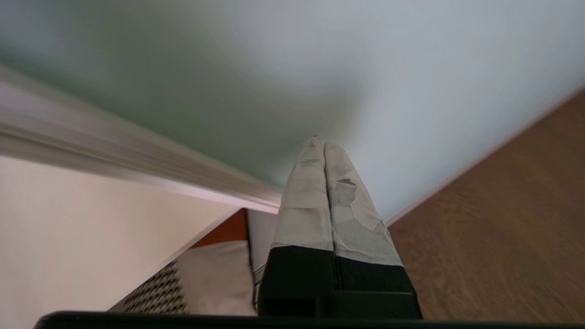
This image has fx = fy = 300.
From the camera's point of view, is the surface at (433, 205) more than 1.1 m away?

no

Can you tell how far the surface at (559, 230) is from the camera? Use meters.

Maybe 0.712 m.

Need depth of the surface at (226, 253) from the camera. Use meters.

The surface at (226, 253) sits about 0.743 m away.

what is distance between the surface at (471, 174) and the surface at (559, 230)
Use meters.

0.232 m or so.

